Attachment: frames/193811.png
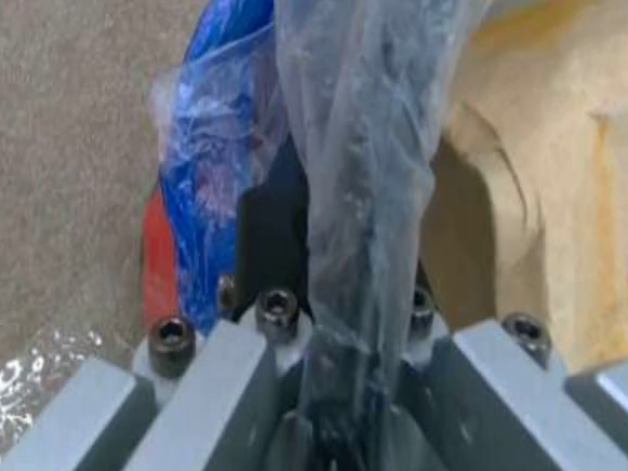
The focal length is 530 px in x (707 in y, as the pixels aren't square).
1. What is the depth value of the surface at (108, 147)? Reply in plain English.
Maybe 36.7 centimetres.
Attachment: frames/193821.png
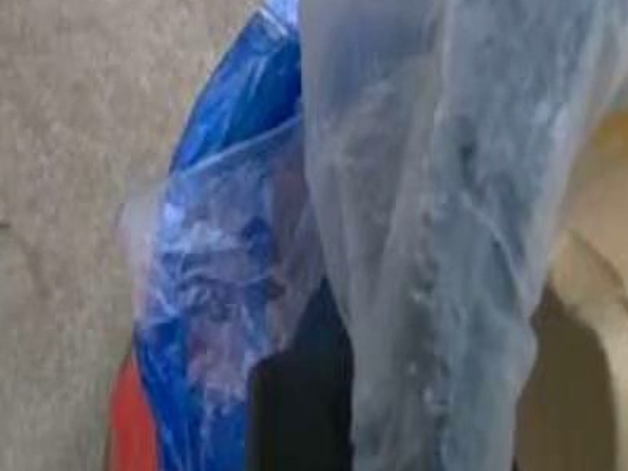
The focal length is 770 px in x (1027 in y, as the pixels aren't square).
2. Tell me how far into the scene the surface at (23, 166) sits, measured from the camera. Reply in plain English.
39.3 centimetres or so.
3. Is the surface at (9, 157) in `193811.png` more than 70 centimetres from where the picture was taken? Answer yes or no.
No
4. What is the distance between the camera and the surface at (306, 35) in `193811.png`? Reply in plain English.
10.6 centimetres, roughly.
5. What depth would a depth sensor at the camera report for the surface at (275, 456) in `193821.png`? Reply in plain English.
Maybe 11.1 centimetres.
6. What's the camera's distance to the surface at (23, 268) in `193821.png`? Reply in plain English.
The surface at (23, 268) in `193821.png` sits about 37.7 centimetres away.
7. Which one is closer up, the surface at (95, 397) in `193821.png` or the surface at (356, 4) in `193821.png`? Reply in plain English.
The surface at (356, 4) in `193821.png`, it seems.
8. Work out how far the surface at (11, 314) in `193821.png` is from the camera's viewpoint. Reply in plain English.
Approximately 36.8 centimetres.
